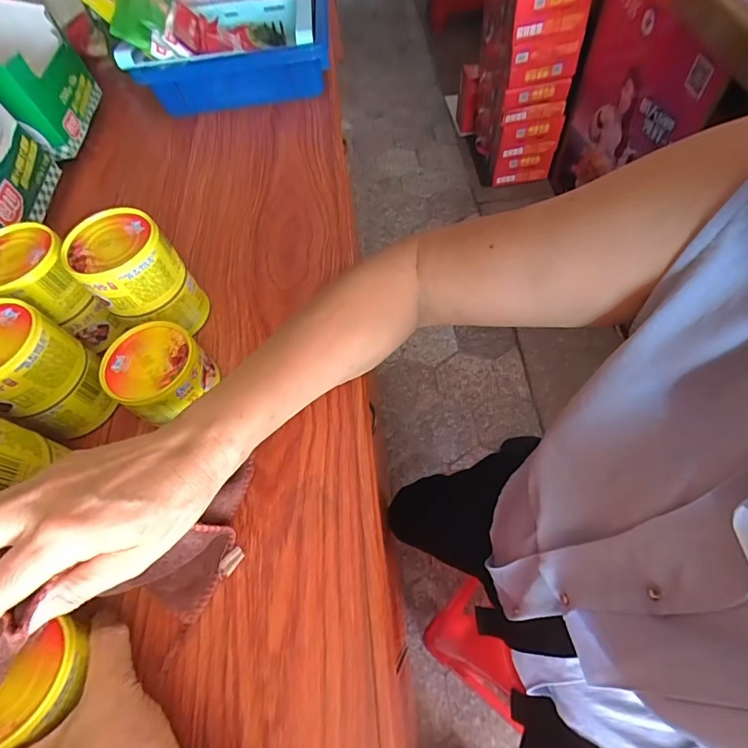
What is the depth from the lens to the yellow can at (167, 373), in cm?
33.9
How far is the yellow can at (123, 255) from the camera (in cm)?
34.0
